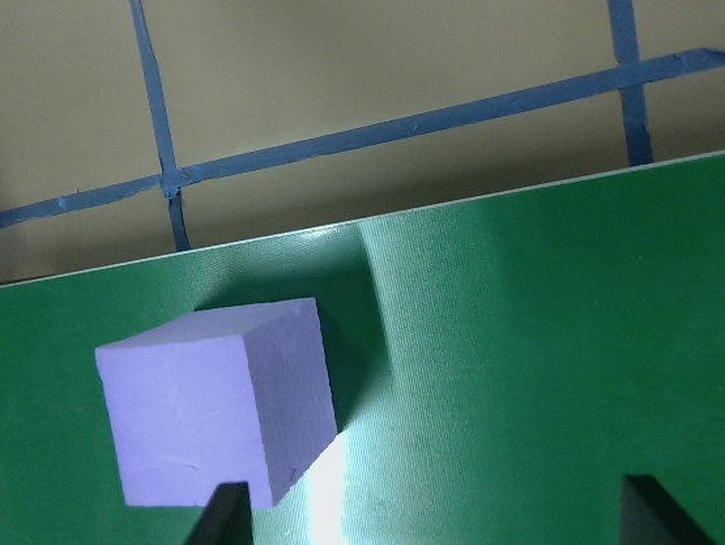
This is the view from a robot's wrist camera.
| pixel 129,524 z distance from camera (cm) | 29.6 |
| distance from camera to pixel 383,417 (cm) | 24.8 |
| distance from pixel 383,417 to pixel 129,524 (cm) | 14.4 |
